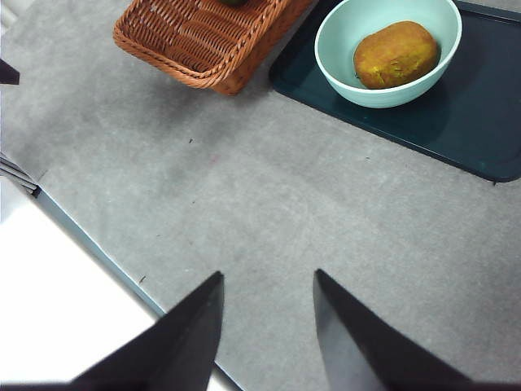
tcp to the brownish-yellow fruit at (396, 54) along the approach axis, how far 23.2 centimetres
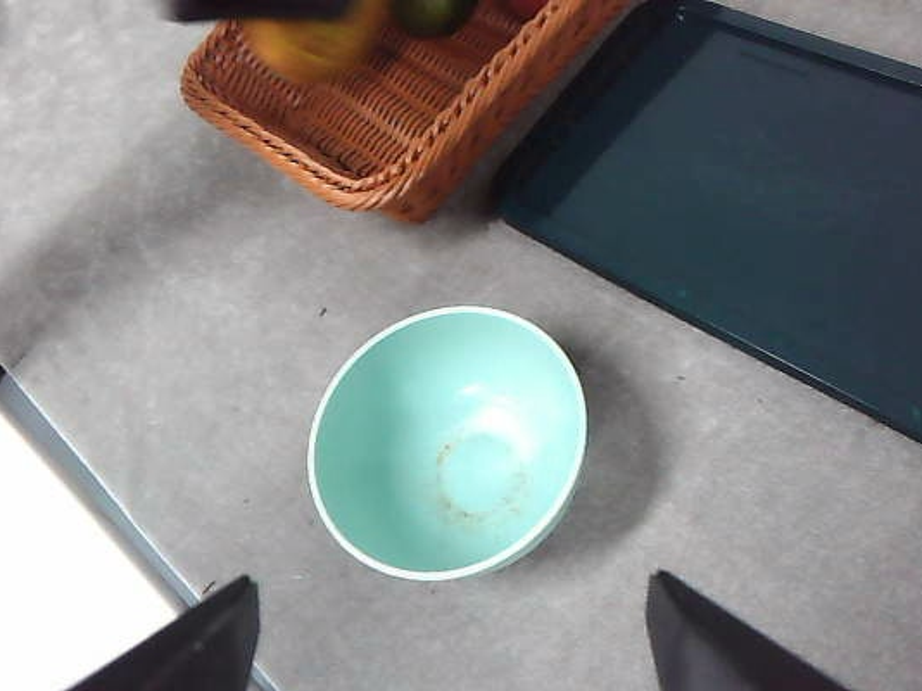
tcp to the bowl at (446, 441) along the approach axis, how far 24.2 centimetres
